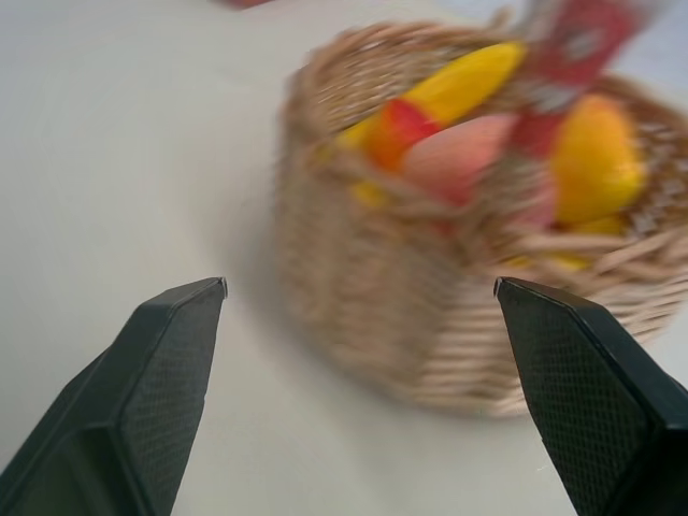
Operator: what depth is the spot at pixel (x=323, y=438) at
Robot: 18.7 centimeters.
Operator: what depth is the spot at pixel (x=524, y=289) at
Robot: 9.3 centimeters.
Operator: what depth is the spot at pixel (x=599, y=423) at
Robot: 6.5 centimeters.
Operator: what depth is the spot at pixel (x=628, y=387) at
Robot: 6.0 centimeters.
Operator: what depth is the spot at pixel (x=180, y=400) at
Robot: 7.4 centimeters.
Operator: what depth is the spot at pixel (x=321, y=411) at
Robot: 19.5 centimeters.
